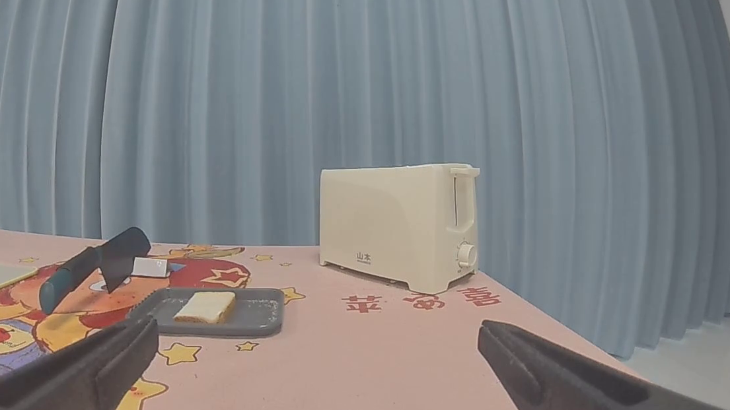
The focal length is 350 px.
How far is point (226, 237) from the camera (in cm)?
120.0
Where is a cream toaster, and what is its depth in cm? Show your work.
Position in the image: (402, 224)
Edges: (399, 167), (399, 281)
Span in the image = 281 − 167 = 114 px
Physical span ≈ 14.6 cm
Depth = focal length × physical span / span in the image = 350 × 14.6 / 114 = 44.8 cm
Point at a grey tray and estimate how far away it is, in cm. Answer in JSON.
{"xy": [257, 312], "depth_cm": 34.2}
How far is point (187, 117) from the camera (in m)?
1.250
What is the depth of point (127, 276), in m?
0.435
